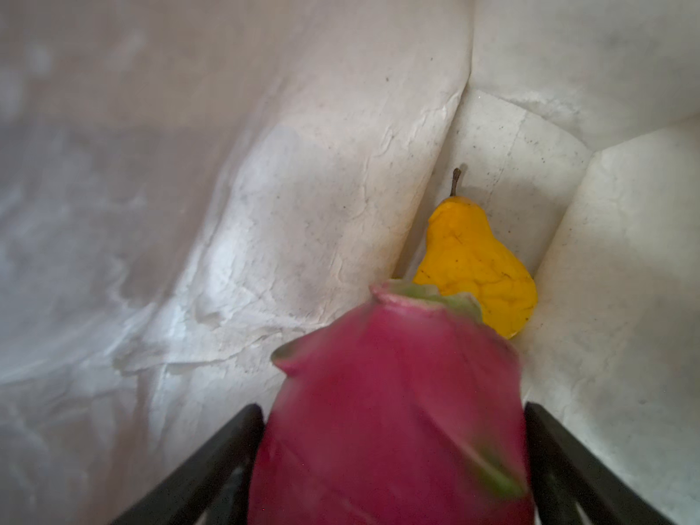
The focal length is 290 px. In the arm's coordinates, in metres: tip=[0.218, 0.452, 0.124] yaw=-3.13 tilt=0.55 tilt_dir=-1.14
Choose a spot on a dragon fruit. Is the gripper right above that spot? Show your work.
Dragon fruit: pixel (394, 438)
Going straight down, the gripper lands at: (388, 420)
Gap right in the picture ≈ 0.008 m
Gap up in the picture ≈ 0.010 m, ignoring height (the point only appears below the landing spot because of the viewpoint)
Picture right, in the arm's axes = (cos(yaw), sin(yaw)) = (cos(-3.13), sin(-3.13)) = (-1.000, -0.012)
Picture up, in the arm's axes = (-sin(yaw), cos(yaw)) = (0.012, -1.000)
Move = gap right * picture right + gap up * picture up = 0.008 * (-1.000, -0.012) + 0.010 * (0.012, -1.000) = (-0.008, -0.010) m
Goal = tip + move = (0.218, 0.452) + (-0.008, -0.010) = (0.210, 0.442) m
Distance to move = sqrt((-0.008)^2 + (-0.010)^2) = 0.013 m
Lined up (within 0.02 m)? 0.013 < 0.02, so yes
